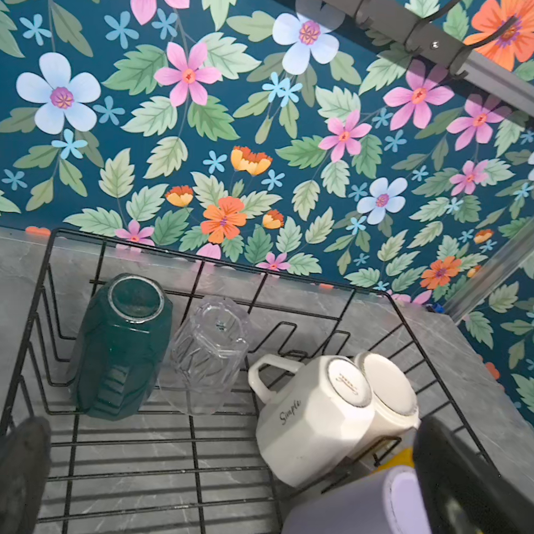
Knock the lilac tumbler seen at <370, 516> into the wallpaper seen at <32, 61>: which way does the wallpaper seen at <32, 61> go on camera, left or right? left
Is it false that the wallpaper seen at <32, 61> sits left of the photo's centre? no
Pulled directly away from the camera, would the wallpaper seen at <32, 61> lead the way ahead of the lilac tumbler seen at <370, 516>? yes
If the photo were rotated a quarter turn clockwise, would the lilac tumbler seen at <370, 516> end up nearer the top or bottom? bottom
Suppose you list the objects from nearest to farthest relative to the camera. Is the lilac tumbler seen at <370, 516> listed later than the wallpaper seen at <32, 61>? no
